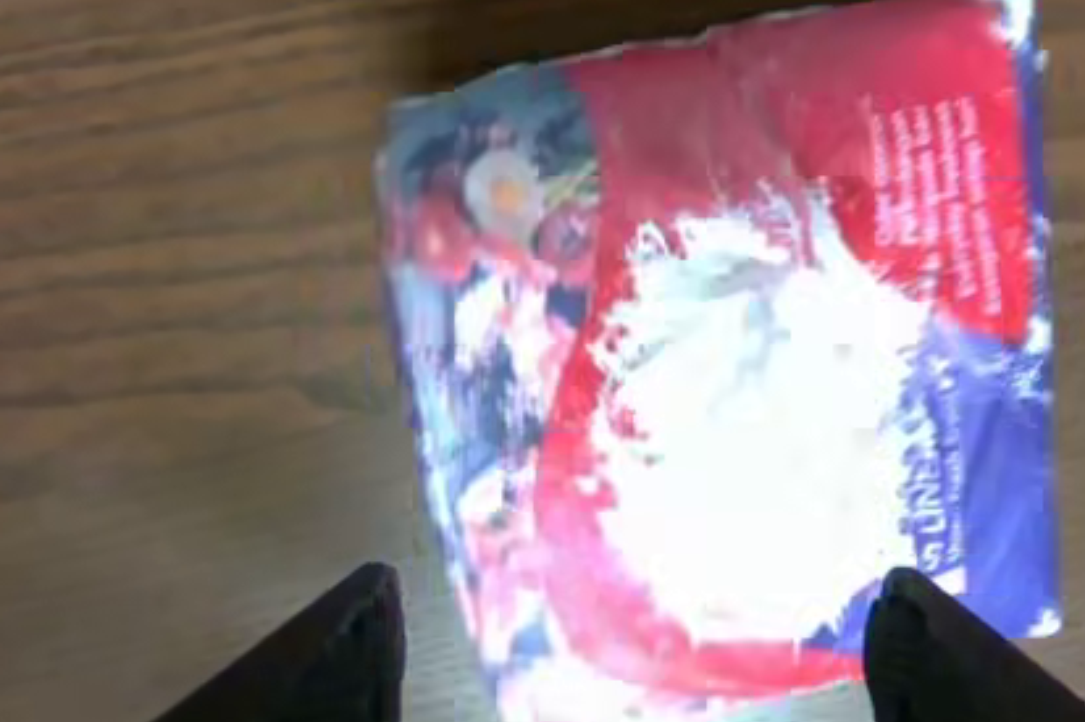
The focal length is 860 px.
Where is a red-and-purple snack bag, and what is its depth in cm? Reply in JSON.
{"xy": [718, 221], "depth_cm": 13.6}
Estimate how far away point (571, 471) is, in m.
0.143
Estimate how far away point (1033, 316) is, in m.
0.148
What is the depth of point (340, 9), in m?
0.178
